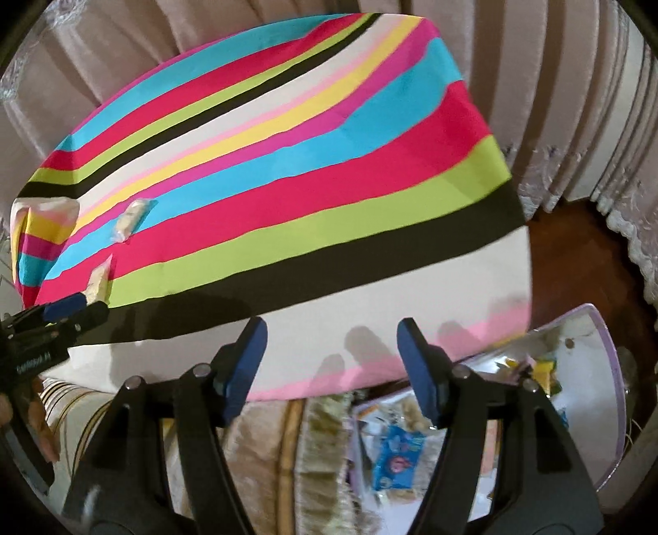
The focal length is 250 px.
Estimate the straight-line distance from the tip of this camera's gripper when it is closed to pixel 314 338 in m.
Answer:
0.053

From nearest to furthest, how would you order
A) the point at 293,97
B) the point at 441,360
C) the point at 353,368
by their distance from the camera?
the point at 441,360, the point at 353,368, the point at 293,97

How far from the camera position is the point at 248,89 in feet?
1.271

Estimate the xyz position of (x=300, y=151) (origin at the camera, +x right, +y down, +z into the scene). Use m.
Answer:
(-0.040, -0.132, 0.295)

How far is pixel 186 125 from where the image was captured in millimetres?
390

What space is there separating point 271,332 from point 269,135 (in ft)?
0.919

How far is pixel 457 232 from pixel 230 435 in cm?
23.2

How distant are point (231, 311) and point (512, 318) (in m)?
0.229

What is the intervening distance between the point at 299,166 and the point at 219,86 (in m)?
0.337

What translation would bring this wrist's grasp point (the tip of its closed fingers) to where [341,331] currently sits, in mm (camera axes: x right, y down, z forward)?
(6, 16, 47)

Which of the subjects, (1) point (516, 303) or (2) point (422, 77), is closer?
(1) point (516, 303)

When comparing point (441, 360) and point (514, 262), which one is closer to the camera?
point (441, 360)

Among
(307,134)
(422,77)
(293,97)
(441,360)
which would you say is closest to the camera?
(441,360)

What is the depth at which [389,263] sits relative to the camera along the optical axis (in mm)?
200

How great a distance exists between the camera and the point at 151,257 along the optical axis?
241 millimetres

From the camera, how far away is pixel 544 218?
2.919ft

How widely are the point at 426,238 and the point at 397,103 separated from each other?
6.52 inches

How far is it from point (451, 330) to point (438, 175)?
0.152 metres

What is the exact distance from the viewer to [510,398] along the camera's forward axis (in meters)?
0.060

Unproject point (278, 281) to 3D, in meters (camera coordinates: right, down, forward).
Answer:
(-0.044, 0.019, 0.205)

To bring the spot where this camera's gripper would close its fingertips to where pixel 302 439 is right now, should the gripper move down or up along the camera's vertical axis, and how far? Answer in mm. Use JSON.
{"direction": "down", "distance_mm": 77}

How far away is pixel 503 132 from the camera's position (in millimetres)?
487

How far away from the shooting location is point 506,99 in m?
0.408

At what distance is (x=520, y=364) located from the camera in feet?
0.692

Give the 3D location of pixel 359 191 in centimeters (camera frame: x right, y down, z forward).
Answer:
(2.7, -6.6, 24.6)

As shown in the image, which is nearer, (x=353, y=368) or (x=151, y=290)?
(x=353, y=368)

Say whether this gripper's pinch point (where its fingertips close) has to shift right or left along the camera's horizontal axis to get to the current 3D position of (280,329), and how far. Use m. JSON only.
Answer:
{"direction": "left", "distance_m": 0.040}
